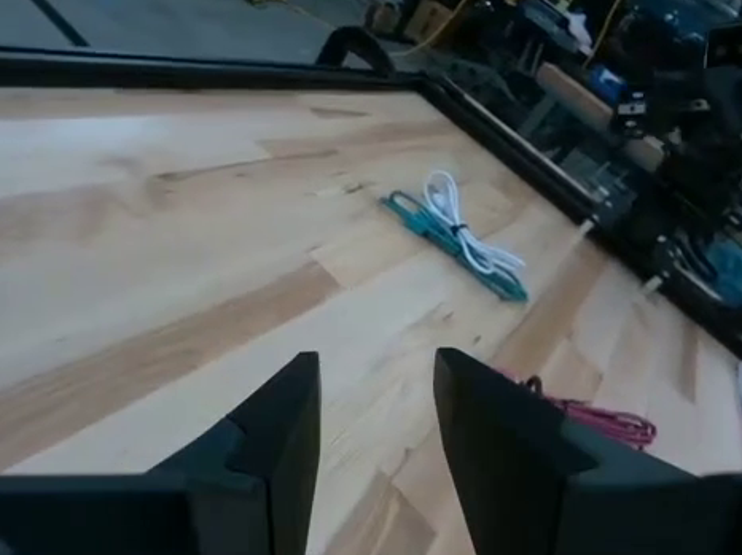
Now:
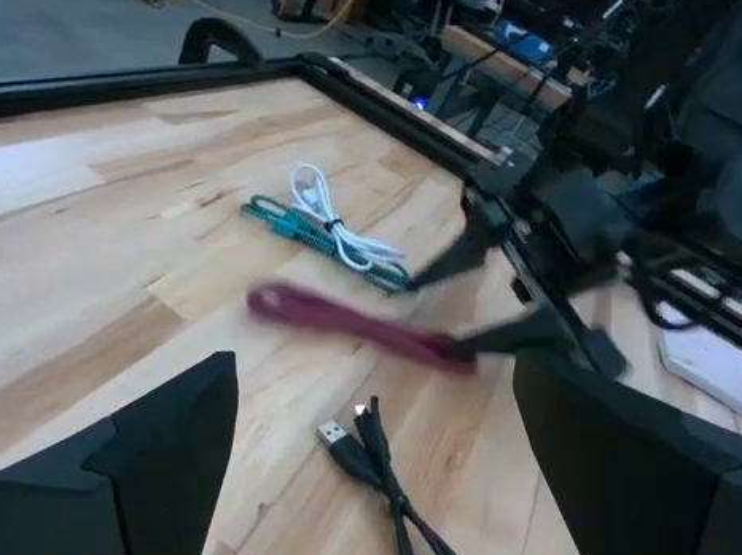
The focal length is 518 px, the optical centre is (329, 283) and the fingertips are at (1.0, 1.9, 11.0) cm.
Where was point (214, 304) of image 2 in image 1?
[361, 277]
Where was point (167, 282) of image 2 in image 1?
[325, 251]
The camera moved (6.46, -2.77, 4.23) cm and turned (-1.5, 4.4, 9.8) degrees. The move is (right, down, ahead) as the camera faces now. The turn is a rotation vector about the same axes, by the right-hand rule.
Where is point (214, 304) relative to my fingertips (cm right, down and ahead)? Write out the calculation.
Match in image 1: (361, 277)
Lens distortion: small
Without the rotation = (361, 277) rotated by (1.5, -4.4, -9.8) degrees = (319, 262)
Disparity in x = 319 - 214 = 105 px
Pixels from centre = 319 - 329 = -10 px
Depth = (focal length * move right - pixels from centre * move ahead) / disparity = (518 * 6.46 - (-10) * 4.23) / 105 = (3346.28 - (-42.3)) / 105 = 3388.58 / 105 = 32.3 cm
Right of the camera = (x - centre x) * depth / focal length = (214 - 329) * 32.3 / 518 = -7.2 cm
Down from the camera = (y - centre y) * depth / focal length = (304 - 283) * 32.3 / 518 = 1.3 cm
From the fingertips = (right, down, depth) - fingertips = (-7.2, 1.3, 32.3) - (1.0, 1.9, 11.0) = (-8.2, -0.6, 21.3) cm
Would the fingertips close on that exact spot? no
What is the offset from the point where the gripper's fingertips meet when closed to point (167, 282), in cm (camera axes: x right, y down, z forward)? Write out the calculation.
Match in image 1: (325, 251)
Lens distortion: small
Without the rotation = (325, 251) rotated by (1.5, -4.4, -9.8) degrees = (279, 242)
Disparity in x = 279 - 167 = 112 px
Pixels from centre = 279 - 329 = -50 px
Depth = (focal length * move right - pixels from centre * move ahead) / disparity = (518 * 6.46 - (-50) * 4.23) / 112 = (3346.28 - (-211.5)) / 112 = 3557.78 / 112 = 31.8 cm
Right of the camera = (x - centre x) * depth / focal length = (167 - 329) * 31.8 / 518 = -9.9 cm
Down from the camera = (y - centre y) * depth / focal length = (282 - 283) * 31.8 / 518 = -0.1 cm
From the fingertips = (right, down, depth) - fingertips = (-9.9, -0.1, 31.8) - (1.0, 1.9, 11.0) = (-10.9, -2.0, 20.8) cm
Would the fingertips close on that exact spot? no
